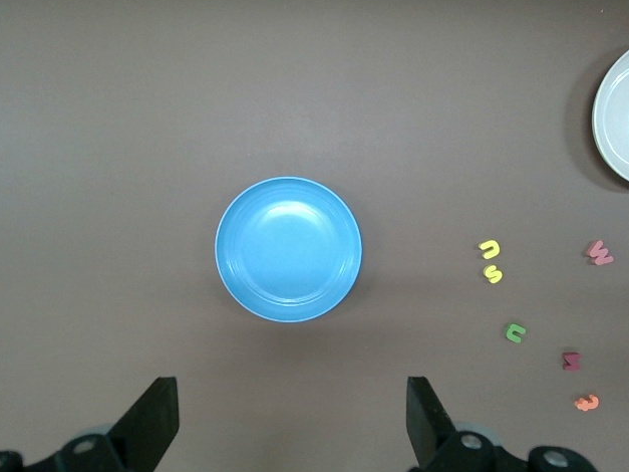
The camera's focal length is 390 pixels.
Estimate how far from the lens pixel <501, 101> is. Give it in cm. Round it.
It's about 52 cm away.
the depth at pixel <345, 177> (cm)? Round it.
About 54 cm from the camera.
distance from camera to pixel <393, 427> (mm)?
Estimated at 568 mm.
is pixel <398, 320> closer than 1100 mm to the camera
yes
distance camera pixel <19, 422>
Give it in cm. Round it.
58 cm from the camera.
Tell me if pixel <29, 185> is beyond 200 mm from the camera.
yes
